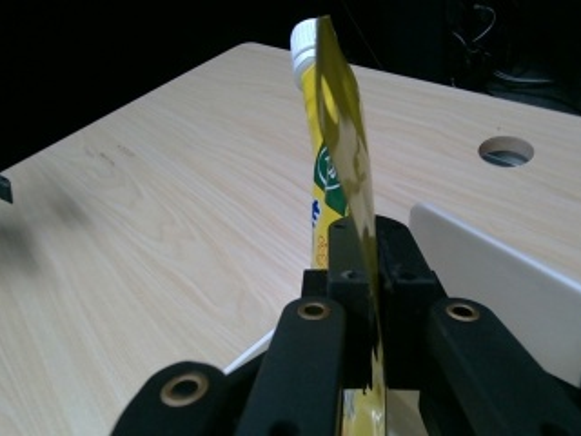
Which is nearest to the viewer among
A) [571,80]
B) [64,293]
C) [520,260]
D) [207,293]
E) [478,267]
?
[520,260]

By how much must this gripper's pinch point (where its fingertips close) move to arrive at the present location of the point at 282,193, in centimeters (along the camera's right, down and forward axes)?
(-2.6, -3.1, 29.0)

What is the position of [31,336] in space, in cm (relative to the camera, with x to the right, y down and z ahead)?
(-21.8, 10.1, 35.3)

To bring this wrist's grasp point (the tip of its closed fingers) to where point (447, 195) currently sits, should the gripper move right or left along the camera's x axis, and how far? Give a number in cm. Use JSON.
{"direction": "right", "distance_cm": 12.2}

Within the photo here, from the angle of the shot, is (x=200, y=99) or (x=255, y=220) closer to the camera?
(x=255, y=220)

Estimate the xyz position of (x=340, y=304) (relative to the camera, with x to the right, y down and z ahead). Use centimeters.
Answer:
(1.0, 1.7, 7.6)

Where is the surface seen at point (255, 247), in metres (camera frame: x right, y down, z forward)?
(-0.031, 0.027, 0.358)

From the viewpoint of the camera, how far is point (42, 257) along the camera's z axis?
43.1 centimetres

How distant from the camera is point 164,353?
12.00 inches

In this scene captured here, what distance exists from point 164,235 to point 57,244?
0.418 feet

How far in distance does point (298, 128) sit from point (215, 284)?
0.229 metres

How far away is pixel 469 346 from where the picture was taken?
0.058 m

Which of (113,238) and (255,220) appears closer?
(255,220)

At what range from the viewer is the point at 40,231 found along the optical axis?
46.4 cm

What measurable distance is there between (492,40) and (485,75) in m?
0.132

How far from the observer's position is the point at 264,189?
0.414m

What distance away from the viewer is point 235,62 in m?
0.683

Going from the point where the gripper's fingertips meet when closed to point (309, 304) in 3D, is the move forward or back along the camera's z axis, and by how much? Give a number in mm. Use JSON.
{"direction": "back", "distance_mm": 39}

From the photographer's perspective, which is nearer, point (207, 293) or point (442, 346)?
point (442, 346)

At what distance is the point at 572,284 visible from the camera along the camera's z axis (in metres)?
0.161

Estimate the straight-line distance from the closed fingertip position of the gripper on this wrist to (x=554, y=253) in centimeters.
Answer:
24.0

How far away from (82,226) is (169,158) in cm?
12.6

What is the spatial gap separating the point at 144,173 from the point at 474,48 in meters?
1.421

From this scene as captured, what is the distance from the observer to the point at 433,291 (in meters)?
0.074

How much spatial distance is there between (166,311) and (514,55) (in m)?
1.767

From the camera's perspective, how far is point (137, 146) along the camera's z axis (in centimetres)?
55.3

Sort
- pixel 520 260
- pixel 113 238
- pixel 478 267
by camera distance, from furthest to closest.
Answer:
pixel 113 238
pixel 478 267
pixel 520 260
